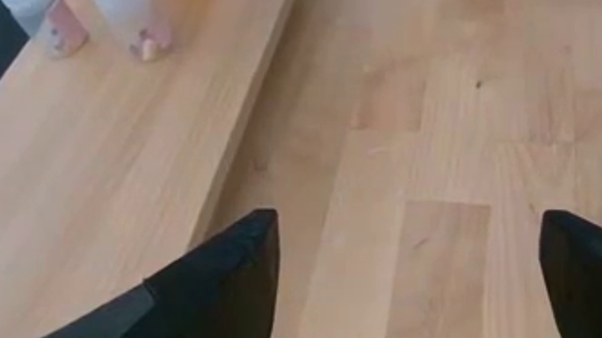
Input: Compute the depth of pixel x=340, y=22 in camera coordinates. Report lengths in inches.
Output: approx. 17.5 inches
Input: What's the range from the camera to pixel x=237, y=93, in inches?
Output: approx. 14.3 inches
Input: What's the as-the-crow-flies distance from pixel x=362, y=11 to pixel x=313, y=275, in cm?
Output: approx. 21.8 centimeters
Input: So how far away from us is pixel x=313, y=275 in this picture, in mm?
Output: approx. 328 millimeters
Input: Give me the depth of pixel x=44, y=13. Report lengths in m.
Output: approx. 0.401 meters
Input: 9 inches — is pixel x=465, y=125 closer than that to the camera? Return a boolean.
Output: false
